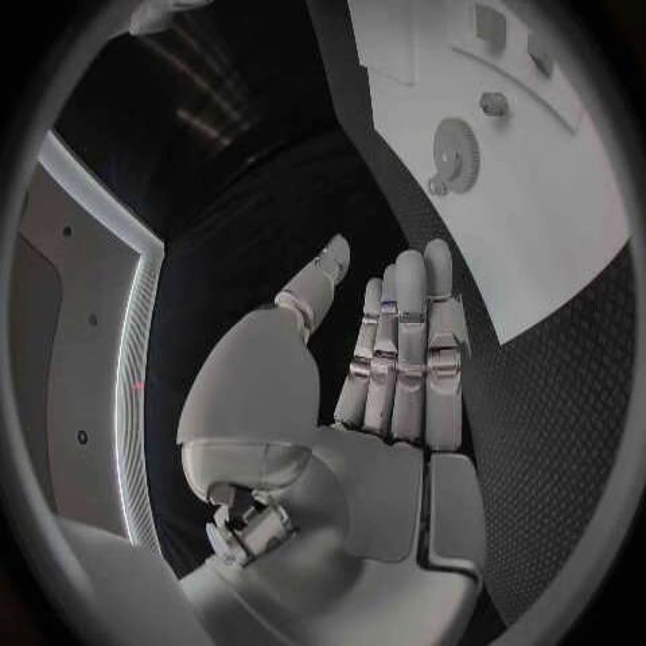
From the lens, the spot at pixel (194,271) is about 1.176 metres away.
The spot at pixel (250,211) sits 1.102 metres from the camera.
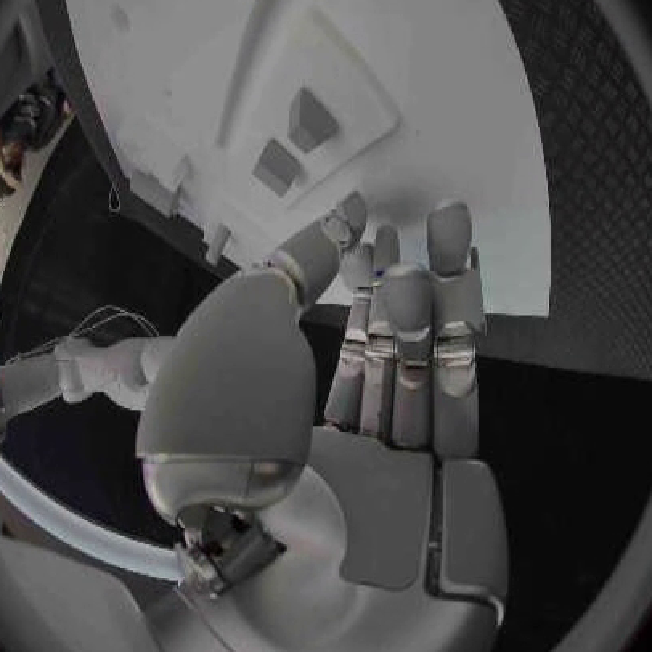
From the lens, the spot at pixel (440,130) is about 0.072 metres away.
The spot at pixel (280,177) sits 0.102 metres from the camera.
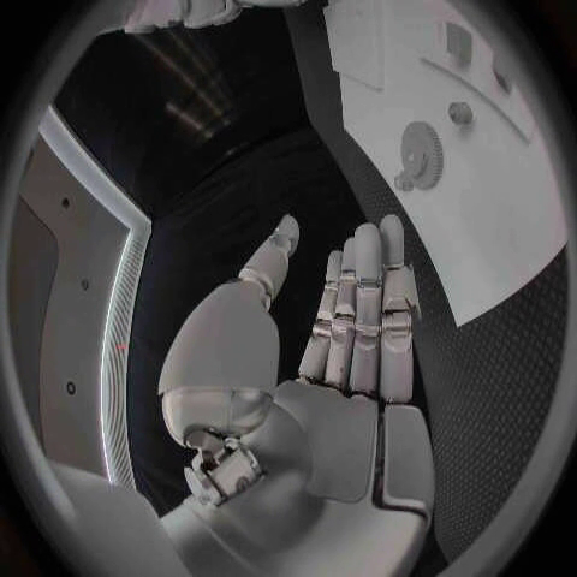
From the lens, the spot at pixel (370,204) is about 0.310 metres away.
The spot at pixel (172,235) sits 1.285 metres from the camera.
